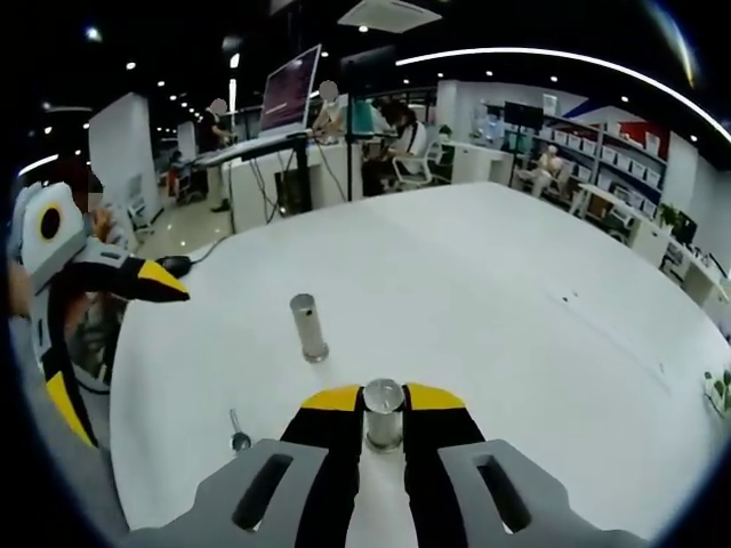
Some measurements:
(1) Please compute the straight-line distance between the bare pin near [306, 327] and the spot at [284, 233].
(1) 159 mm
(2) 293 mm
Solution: 2
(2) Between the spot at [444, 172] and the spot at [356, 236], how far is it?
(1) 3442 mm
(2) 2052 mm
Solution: 1
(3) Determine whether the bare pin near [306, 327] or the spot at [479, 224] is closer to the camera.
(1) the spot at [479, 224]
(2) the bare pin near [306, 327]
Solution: 2
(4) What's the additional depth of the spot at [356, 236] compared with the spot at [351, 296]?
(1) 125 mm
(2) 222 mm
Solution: 1
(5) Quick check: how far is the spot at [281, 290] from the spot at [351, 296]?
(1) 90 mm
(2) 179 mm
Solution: 1
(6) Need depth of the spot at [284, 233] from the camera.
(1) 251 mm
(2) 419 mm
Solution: 2
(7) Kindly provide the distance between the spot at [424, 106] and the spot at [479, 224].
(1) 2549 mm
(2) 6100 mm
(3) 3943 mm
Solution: 2
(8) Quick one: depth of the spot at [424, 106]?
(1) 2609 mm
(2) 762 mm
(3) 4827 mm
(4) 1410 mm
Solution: 3
